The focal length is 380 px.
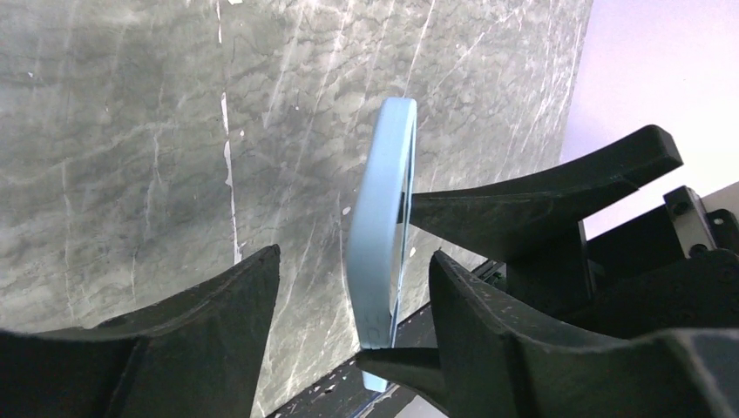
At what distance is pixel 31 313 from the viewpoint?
0.14m

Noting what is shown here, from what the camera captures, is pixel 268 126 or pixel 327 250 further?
pixel 327 250

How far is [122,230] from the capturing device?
15.9 centimetres

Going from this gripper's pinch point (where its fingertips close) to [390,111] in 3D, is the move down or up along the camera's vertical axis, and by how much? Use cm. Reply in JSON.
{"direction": "up", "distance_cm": 5.1}

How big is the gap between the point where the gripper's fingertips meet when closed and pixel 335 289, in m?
0.13

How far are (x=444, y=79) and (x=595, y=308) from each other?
8.70 inches

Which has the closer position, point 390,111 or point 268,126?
point 390,111

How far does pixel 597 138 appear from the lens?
621mm

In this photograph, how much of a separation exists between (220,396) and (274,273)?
0.181ft

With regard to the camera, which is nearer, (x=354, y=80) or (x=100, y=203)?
(x=100, y=203)

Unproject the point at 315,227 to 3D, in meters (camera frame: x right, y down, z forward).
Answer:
(-0.034, 0.011, 0.245)

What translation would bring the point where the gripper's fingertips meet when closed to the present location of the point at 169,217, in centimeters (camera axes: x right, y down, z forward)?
(-8.6, -1.5, 2.4)

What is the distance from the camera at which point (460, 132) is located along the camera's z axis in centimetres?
35.5

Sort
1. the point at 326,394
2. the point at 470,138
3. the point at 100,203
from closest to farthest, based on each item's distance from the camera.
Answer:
the point at 100,203 < the point at 326,394 < the point at 470,138

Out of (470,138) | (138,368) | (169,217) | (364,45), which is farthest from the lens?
(470,138)

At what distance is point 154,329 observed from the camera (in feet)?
0.23

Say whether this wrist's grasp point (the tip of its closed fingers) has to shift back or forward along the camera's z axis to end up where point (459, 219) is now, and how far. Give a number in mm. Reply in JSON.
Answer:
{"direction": "forward", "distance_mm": 41}

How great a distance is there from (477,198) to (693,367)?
0.15m

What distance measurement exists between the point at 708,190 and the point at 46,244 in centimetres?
73.8

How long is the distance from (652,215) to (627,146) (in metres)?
0.03

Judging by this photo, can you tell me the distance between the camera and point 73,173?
141 millimetres

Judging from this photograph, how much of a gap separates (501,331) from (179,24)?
0.17 metres

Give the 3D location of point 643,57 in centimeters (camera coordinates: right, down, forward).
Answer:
(41.2, -23.0, 55.7)

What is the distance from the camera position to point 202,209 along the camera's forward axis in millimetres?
184

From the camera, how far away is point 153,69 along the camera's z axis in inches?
5.99

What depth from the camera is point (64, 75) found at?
13.2 cm

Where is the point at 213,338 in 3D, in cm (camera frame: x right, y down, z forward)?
(-3.6, 2.9, 8.7)
